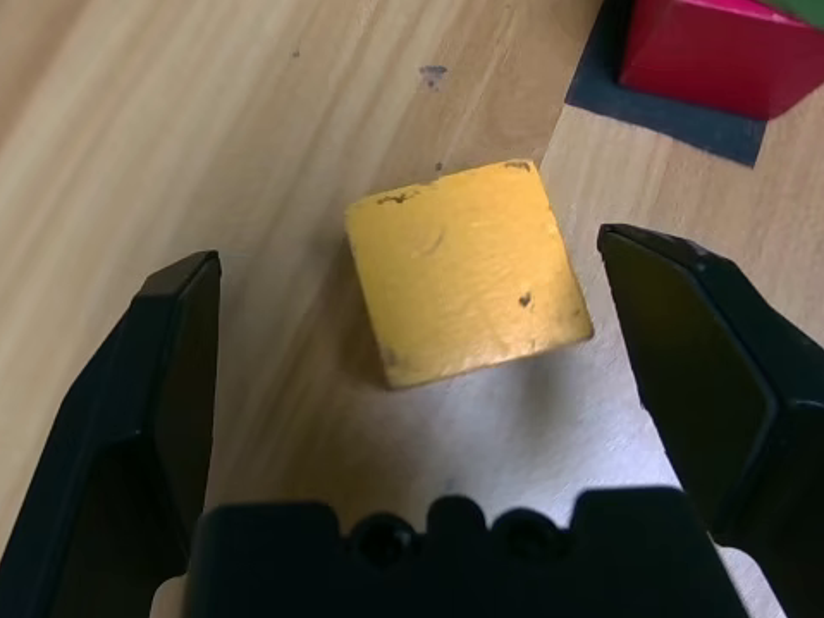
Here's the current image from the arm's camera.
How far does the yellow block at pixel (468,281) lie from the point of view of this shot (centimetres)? Somewhere near 12.9 centimetres.
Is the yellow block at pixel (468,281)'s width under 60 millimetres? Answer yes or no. yes
